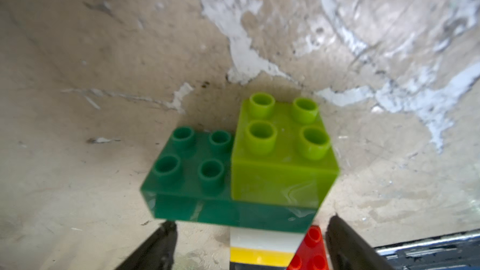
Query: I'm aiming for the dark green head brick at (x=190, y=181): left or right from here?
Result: Left
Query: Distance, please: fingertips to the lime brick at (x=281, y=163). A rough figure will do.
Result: Roughly 0.06 metres
